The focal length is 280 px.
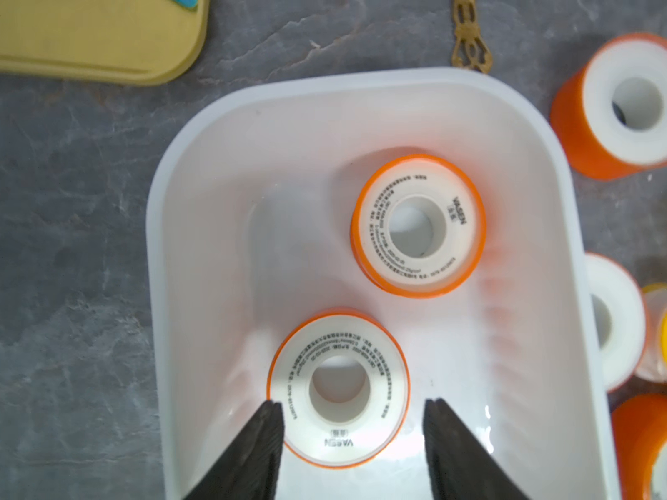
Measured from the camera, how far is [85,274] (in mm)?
176

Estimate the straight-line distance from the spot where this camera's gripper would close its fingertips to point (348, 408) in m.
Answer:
0.07

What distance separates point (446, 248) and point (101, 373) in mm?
208

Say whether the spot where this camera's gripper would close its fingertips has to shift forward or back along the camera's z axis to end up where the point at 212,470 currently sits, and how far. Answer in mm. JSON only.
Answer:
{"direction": "back", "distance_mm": 29}

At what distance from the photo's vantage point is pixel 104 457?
0.17m

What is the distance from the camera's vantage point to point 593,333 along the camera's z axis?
0.329ft

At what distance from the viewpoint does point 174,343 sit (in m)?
0.11

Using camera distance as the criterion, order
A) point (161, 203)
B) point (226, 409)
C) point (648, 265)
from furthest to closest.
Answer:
1. point (648, 265)
2. point (226, 409)
3. point (161, 203)

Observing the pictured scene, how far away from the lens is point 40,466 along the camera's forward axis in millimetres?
170

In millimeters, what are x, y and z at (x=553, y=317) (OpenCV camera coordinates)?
(94, 27, 112)

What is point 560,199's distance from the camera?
10.4 centimetres

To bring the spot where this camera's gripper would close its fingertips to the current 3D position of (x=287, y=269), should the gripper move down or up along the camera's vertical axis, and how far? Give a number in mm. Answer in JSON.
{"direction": "up", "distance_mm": 40}

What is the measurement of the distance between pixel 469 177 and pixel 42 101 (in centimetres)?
25.5

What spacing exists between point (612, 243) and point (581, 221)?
0.02 meters

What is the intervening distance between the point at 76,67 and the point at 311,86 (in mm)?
162

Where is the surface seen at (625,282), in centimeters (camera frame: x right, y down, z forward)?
(15.6, 1.6, 13.9)

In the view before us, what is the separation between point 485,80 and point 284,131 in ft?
0.28

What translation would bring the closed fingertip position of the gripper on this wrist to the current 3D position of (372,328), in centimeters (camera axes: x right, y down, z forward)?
(1.3, -1.4, 4.6)

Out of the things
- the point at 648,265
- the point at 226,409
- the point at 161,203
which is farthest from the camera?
the point at 648,265

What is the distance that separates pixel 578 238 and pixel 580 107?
97 mm

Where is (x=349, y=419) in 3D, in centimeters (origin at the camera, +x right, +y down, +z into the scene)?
(0.8, 8.1, 14.2)

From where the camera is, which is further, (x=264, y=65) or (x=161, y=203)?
(x=264, y=65)

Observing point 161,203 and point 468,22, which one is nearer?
point 161,203

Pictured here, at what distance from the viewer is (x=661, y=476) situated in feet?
0.44

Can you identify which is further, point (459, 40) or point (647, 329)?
point (459, 40)

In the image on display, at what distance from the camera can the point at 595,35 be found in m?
0.17

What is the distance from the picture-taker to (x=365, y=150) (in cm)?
14.7
